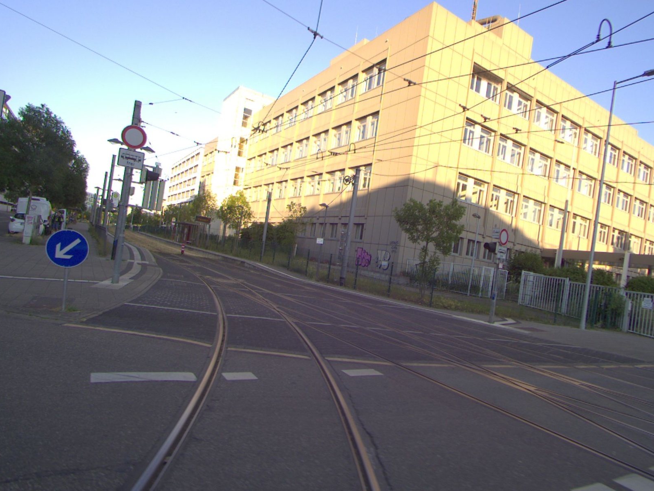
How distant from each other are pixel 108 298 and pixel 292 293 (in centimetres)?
814

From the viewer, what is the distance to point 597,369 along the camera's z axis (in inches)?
343

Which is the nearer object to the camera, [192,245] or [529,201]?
[529,201]

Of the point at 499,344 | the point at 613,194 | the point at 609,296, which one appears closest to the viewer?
the point at 499,344

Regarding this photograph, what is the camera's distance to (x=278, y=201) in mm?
54031

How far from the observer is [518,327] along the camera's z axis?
586 inches

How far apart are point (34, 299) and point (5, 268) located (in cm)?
563

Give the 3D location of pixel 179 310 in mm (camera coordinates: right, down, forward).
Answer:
(-3068, 1315, 8485)

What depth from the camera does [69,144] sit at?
79.2 feet

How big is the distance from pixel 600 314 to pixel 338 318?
15958mm

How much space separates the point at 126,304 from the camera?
325 inches

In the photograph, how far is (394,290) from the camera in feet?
65.9

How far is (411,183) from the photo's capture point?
31832 mm

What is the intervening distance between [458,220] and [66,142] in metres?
22.4

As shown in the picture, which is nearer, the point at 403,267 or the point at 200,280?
the point at 200,280

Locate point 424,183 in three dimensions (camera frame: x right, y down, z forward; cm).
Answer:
(788, -483, 3253)

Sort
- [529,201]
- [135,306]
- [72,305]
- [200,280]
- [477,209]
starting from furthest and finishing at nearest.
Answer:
[529,201] > [477,209] > [200,280] > [135,306] > [72,305]

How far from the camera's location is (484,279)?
25875 mm

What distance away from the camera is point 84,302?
8088 mm

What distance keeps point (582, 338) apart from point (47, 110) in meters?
29.6

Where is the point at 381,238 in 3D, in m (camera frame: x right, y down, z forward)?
(4.61, -0.55, 33.73)

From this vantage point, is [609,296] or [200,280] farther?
[609,296]

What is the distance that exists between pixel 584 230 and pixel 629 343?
124ft
